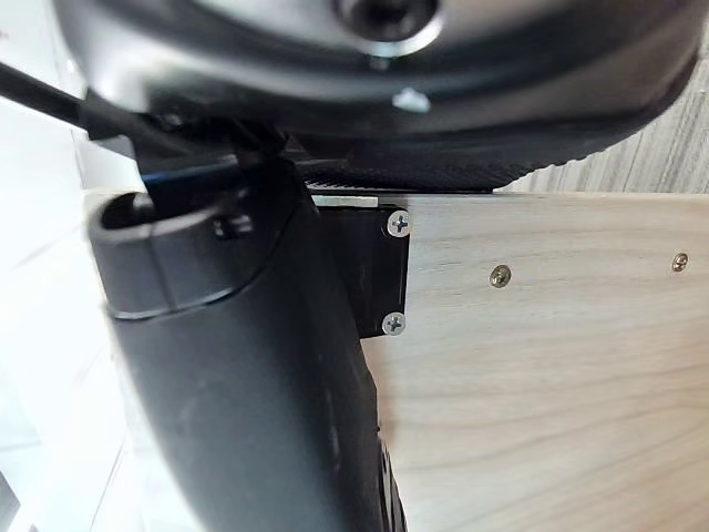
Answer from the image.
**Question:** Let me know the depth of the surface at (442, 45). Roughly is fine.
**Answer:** It's 0.04 meters away.

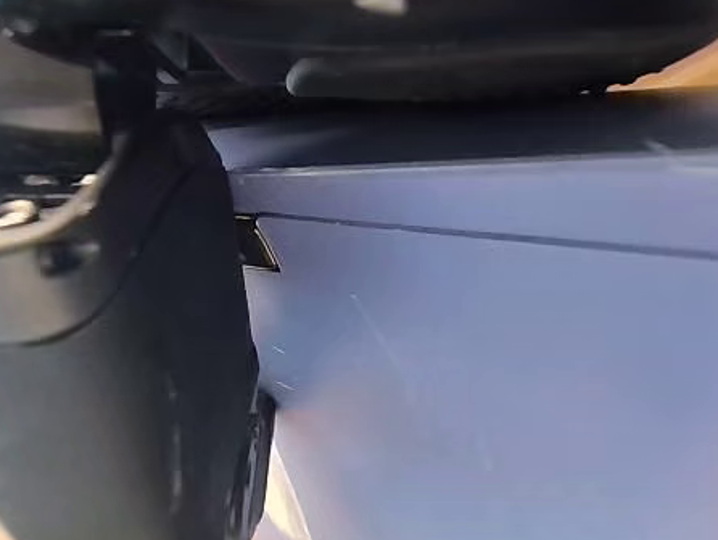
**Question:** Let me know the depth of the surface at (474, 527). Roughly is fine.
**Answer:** It's 0.10 meters away.

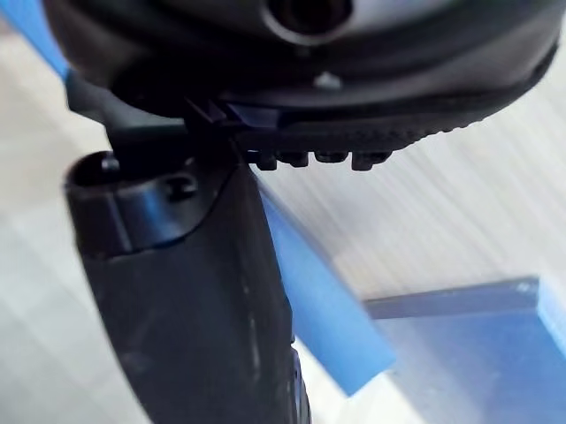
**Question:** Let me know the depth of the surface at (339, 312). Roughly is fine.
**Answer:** It's 0.11 meters away.

